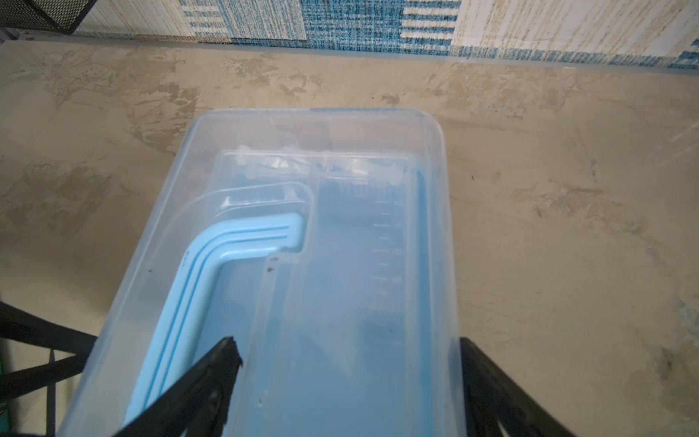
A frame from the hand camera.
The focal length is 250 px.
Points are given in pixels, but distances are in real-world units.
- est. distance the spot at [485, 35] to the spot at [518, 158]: 17.7 centimetres
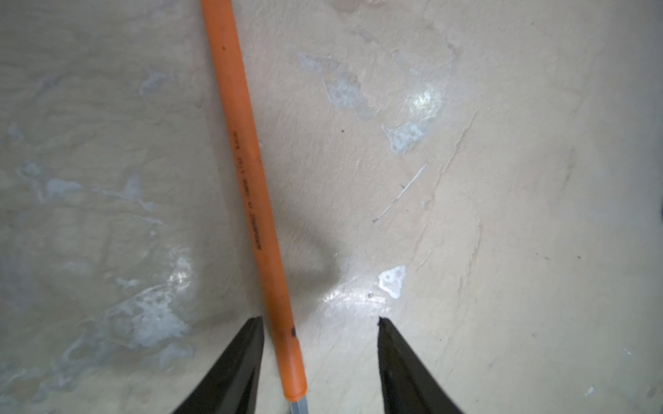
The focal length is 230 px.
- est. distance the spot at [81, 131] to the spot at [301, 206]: 8.2 centimetres
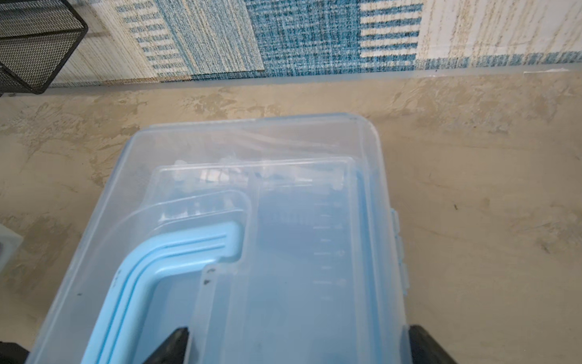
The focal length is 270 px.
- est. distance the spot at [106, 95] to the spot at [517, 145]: 57.1 centimetres
